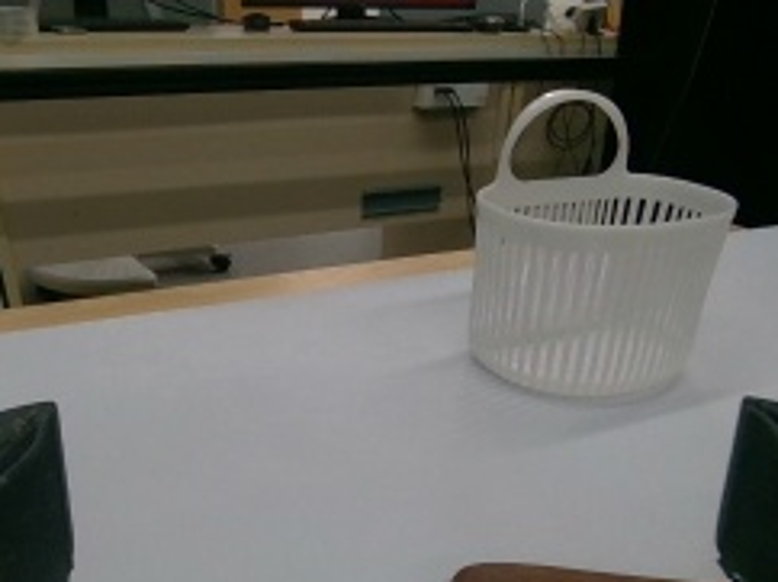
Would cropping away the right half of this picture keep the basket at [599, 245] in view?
no

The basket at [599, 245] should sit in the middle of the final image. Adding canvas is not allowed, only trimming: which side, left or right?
left

